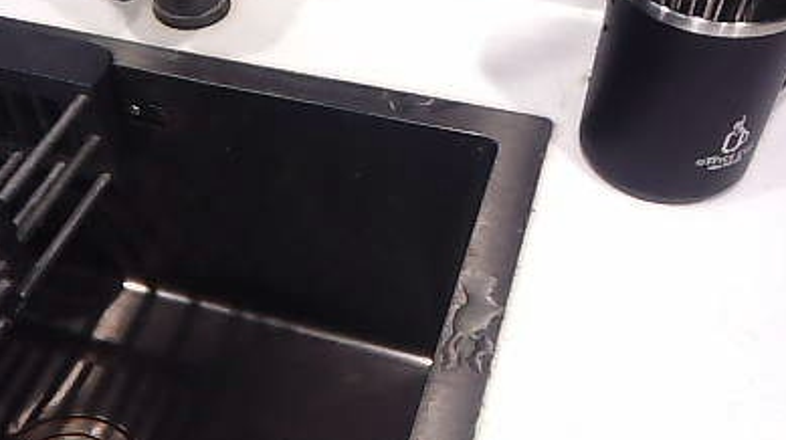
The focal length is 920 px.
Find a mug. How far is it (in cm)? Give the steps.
Pixel: (708, 45)
Edge pixels: (606, 14), (774, 98)
Size in the image = √((774 − 606)² + (98 − 14)²) = 188 px
Physical size ≈ 8.1 cm
Distance = focal length × physical size ÷ size in the image = 920 × 8.1 ÷ 188 = 39.6 cm
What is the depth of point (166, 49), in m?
0.552
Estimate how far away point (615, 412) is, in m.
0.378
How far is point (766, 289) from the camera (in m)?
0.416
